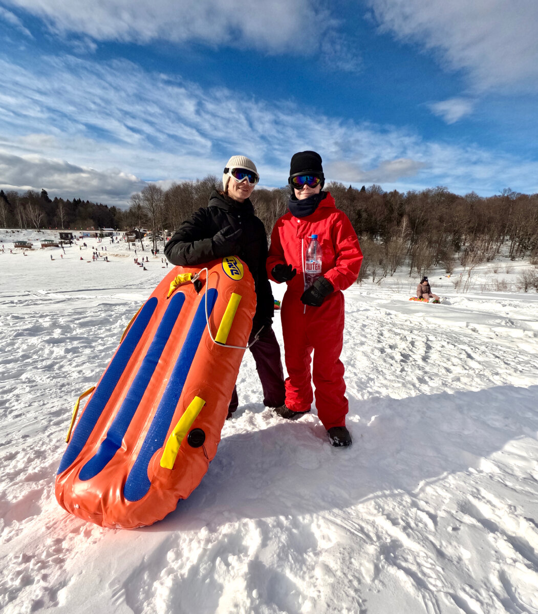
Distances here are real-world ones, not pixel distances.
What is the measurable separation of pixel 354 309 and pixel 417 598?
6583 mm

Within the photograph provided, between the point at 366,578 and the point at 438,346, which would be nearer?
the point at 366,578

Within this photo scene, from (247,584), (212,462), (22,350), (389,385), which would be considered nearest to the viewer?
(247,584)

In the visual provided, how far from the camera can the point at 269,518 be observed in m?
1.64

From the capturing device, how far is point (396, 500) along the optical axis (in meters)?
1.79

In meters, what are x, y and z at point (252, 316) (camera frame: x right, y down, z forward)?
(-0.12, 0.07, 2.11)

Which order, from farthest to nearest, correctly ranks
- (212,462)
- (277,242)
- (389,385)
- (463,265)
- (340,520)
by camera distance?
(463,265) > (389,385) > (277,242) > (212,462) > (340,520)

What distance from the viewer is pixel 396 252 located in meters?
32.2

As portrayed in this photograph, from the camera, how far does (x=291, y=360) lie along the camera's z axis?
101 inches

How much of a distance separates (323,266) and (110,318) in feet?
16.8

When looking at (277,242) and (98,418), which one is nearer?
(98,418)

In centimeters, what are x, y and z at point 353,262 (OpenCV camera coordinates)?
(66, -34, 230)

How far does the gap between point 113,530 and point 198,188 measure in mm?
50622

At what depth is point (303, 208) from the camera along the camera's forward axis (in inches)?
93.4

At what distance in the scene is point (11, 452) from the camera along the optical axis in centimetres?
217

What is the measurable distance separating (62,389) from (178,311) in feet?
6.44

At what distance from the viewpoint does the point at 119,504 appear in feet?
4.75

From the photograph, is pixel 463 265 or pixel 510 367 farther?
pixel 463 265

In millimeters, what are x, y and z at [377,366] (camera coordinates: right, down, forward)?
(1406, 766, 3854)

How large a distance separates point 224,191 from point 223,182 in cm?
7

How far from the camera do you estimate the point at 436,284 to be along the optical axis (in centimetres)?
2455

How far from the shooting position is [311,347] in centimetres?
254

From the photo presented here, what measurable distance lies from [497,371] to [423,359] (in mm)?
806
